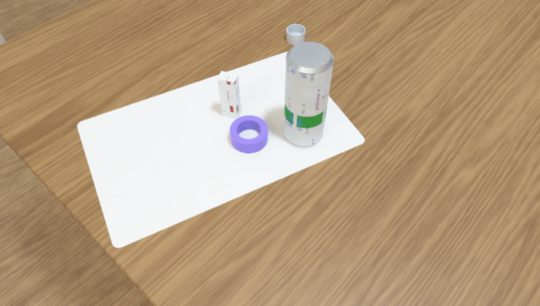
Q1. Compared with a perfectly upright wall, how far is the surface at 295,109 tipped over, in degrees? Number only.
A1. 0

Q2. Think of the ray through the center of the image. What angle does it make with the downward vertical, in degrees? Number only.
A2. 37

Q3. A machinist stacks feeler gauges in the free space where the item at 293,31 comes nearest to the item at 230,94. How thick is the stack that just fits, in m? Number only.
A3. 0.166

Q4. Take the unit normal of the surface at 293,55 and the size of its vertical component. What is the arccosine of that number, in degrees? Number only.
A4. 1

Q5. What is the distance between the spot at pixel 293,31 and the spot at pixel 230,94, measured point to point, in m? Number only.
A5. 0.213

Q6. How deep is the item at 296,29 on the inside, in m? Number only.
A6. 0.015

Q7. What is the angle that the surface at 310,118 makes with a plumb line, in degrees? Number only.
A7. 0

